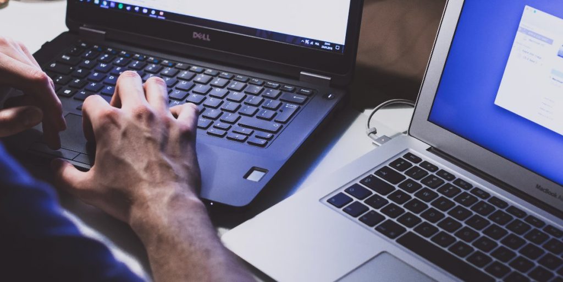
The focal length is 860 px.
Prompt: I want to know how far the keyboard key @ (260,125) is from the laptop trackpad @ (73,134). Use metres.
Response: roughly 0.183 metres

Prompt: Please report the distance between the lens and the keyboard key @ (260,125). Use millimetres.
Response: roughly 849 millimetres

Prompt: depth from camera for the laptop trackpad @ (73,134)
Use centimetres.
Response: roughly 83.6 centimetres

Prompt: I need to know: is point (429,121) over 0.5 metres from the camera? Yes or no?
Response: yes

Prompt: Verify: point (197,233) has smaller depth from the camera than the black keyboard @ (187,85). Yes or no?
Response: yes

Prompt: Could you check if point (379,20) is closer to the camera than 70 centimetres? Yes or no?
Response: no

